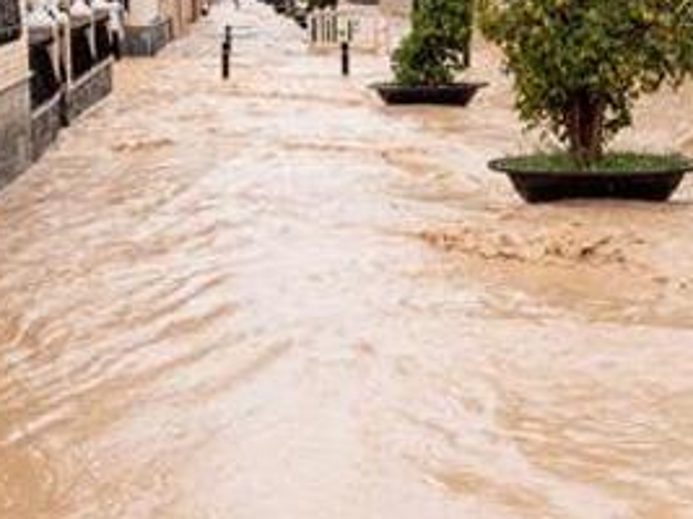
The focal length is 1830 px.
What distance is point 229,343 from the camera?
312 inches

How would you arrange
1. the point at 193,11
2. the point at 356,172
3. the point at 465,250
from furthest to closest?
the point at 193,11 > the point at 356,172 > the point at 465,250

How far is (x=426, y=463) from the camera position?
6.06 m

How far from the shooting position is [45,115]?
658 inches

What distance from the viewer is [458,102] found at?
19.9 meters

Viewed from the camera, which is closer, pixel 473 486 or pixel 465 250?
pixel 473 486

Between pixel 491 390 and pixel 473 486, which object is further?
pixel 491 390

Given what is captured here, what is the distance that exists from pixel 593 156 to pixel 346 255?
2401 millimetres

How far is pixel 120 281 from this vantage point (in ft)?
31.4

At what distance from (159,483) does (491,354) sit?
2.15 metres

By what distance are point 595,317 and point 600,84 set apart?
11.5ft

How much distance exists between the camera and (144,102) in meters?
22.0

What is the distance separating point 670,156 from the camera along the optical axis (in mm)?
11994

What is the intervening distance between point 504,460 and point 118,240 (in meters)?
5.32

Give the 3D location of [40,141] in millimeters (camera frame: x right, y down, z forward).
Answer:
(-2727, -1050, 16078)

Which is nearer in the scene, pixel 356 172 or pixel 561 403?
pixel 561 403

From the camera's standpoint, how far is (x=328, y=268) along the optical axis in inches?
382

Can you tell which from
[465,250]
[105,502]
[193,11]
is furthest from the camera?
[193,11]

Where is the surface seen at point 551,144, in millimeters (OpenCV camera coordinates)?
(1692, -964, 15321)

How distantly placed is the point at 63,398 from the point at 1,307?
6.27ft

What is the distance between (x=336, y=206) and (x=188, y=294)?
323 centimetres

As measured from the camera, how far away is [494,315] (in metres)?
8.38

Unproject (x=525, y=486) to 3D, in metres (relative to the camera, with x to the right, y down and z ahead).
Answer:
(0.55, 0.71, 5.82)
